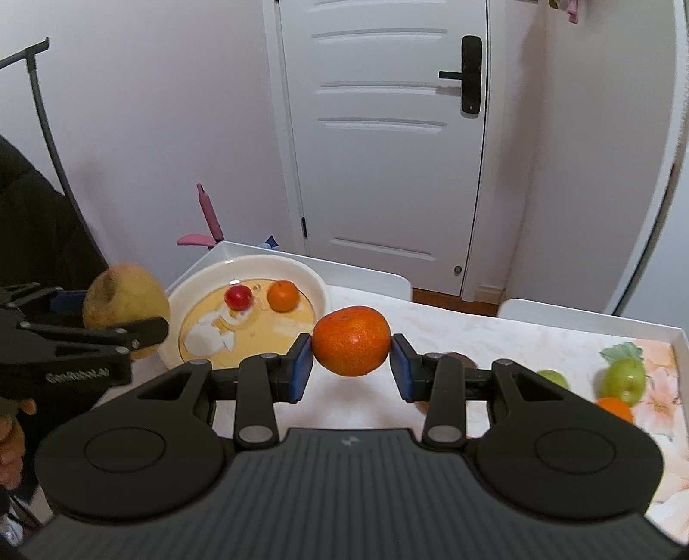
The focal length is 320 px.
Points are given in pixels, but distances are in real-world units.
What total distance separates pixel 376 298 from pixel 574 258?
43.0cm

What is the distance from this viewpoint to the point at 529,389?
2.96 inches

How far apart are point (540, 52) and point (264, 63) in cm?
100.6

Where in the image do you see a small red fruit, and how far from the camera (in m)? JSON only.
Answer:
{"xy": [238, 296], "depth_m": 0.356}

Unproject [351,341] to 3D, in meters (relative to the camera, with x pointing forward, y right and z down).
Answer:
(0.125, 0.001, 0.030)

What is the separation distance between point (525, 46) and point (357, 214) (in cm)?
96.1

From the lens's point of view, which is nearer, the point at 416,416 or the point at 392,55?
the point at 416,416

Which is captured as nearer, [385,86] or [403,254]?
[385,86]

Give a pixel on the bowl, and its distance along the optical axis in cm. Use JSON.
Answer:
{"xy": [319, 284], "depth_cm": 35.7}

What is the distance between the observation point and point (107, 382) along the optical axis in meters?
0.11

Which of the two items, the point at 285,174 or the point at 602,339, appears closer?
the point at 602,339

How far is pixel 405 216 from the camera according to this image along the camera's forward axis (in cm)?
129.3

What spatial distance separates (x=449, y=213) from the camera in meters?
1.21

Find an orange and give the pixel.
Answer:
(614,407)

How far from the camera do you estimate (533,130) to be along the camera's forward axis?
35.18 inches

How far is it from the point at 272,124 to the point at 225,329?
109.5 centimetres

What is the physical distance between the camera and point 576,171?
0.53 meters

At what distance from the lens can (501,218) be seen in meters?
1.13

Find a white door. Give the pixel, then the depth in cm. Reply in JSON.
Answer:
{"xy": [383, 142], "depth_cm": 113.9}

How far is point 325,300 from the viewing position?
1.102 ft

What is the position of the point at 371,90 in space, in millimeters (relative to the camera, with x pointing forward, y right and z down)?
(1034, 81, -627)

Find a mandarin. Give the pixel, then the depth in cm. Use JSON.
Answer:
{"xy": [351, 340], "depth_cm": 12.5}

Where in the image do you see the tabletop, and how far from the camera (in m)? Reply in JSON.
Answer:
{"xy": [452, 332], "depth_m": 0.331}
